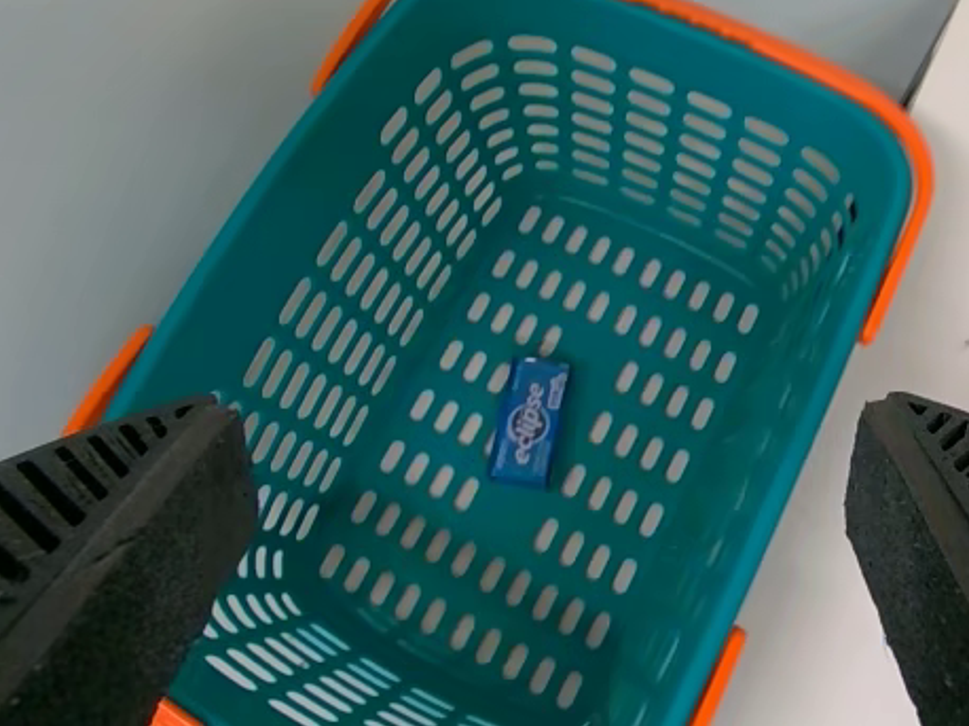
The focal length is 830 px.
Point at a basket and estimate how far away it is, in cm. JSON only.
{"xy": [546, 157], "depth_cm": 53.8}
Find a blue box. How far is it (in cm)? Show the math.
Pixel: (532, 405)
Edge pixels: (516, 484), (540, 359)
Span in pixels = √((540 - 516)² + (484 - 359)²) = 127 px
Actual span ≈ 7.7 cm
Distance = focal length × actual span / span in pixels = 830 × 7.7 / 127 = 50.3 cm
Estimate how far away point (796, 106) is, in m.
0.404
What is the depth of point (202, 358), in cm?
35.7
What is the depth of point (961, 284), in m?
0.405
